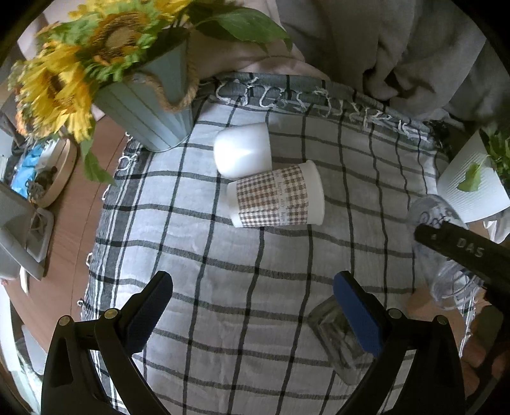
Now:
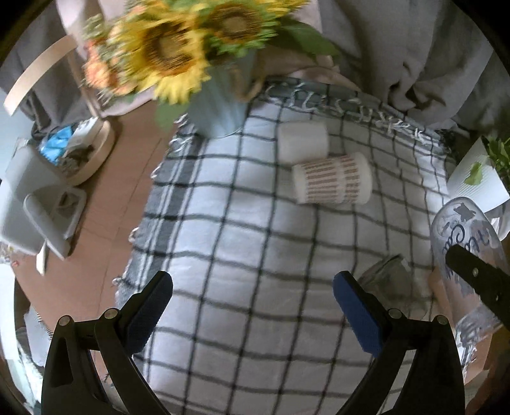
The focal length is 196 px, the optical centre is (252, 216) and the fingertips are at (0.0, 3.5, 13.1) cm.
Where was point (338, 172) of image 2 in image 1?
[279, 190]
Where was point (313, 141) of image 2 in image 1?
[253, 150]
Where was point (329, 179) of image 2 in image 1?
[268, 200]
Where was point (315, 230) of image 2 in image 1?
[258, 256]
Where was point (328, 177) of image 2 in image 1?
[266, 198]
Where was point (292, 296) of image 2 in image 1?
[231, 329]
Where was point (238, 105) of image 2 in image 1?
[173, 115]
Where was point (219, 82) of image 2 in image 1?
[137, 97]
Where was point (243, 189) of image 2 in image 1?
[181, 211]
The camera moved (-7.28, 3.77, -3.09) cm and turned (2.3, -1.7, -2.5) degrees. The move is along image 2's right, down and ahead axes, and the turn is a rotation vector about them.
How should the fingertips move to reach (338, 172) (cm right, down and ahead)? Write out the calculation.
Same point in image 1: (279, 190)
Lens distortion: too large to triangulate
Depth by eye ≈ 21.7 cm
Right of the camera ≈ 10.4 cm
Down from the camera ≈ -5.3 cm
Offset = (right, down, depth) - fingertips = (10.4, -5.3, 21.7) - (0.0, 3.5, 13.1) = (10.4, -8.8, 8.6) cm
Would closing now pinch that exact spot? no
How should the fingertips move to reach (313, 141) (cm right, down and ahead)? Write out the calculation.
Same point in image 1: (253, 150)
Lens distortion: too large to triangulate
Depth by eye ≈ 23.8 cm
Right of the camera ≈ 8.1 cm
Down from the camera ≈ -10.0 cm
Offset = (right, down, depth) - fingertips = (8.1, -10.0, 23.8) - (0.0, 3.5, 13.1) = (8.1, -13.5, 10.7) cm
Would closing now pinch that exact spot? no
